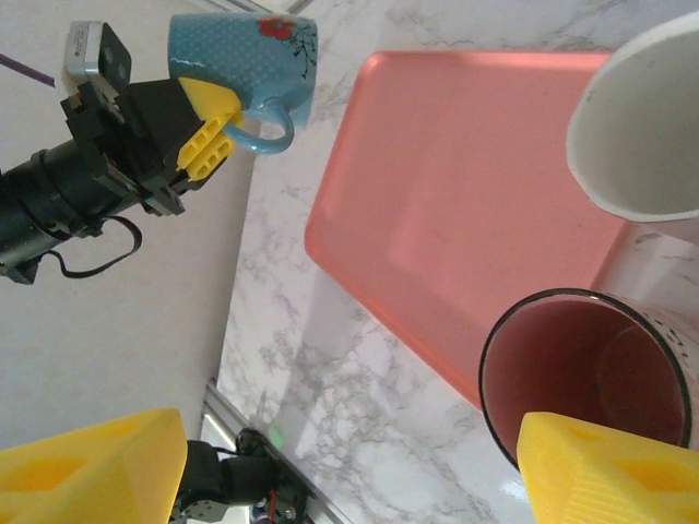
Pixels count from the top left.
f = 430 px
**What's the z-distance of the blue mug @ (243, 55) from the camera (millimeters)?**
roughly 295 mm

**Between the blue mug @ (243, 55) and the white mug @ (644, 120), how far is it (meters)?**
roughly 0.246 m

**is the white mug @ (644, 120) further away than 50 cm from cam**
no

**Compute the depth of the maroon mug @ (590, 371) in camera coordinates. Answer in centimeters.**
roughly 26.4 cm

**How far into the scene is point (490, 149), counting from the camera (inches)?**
roughly 14.5 in

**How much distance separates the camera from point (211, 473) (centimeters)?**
roughly 52.4 cm

